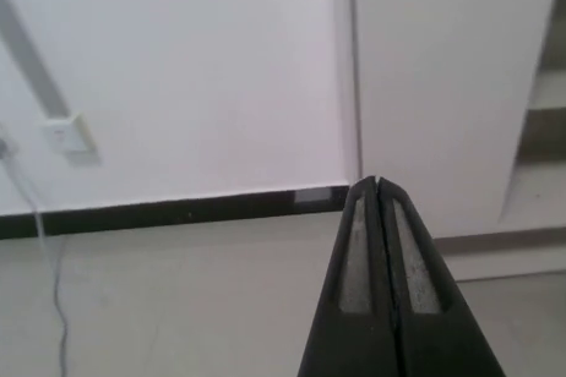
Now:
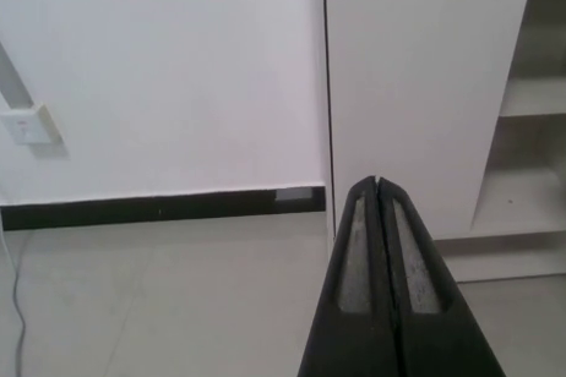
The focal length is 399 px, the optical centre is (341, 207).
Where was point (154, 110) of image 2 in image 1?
[183, 116]
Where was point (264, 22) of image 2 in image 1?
[288, 25]
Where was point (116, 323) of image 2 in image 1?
[152, 323]
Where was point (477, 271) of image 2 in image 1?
[506, 266]
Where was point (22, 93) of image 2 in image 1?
[59, 104]
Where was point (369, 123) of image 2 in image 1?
[396, 121]
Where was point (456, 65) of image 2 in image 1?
[483, 61]
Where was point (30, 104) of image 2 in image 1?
[66, 114]
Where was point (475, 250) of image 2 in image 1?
[503, 246]
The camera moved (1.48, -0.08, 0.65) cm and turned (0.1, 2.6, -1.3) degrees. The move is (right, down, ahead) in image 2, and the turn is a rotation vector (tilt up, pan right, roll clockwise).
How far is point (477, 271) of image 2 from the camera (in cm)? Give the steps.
In image 1: (506, 266)
Lens distortion: small
Corrected for the turn = (506, 266) rotated by (-0.1, -2.6, 1.3) degrees = (484, 269)
Shift in x = 484 − 477 = 7 px, too small to triangulate
Depth ≈ 77.2 cm
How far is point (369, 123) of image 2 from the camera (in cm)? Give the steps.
In image 1: (396, 121)
Lens distortion: small
Corrected for the turn = (396, 121) rotated by (-0.1, -2.6, 1.3) degrees = (380, 123)
Shift in x = 380 − 369 = 11 px
Pixels from centre = 380 − 341 = 39 px
Depth = (focal length × move right − pixels from centre × move ahead) ÷ shift = (399 × 1.48 − 39 × 0.65) ÷ 11 = (590.52 − 25.35) ÷ 11 = 565.17 ÷ 11 = 51.4 cm
